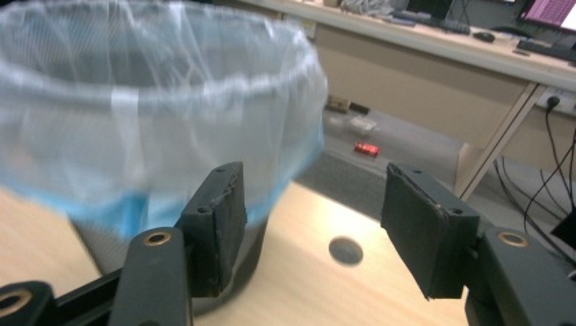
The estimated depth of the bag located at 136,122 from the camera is 6 inches.
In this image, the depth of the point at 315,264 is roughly 16 inches.
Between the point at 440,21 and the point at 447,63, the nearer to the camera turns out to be the point at 447,63.
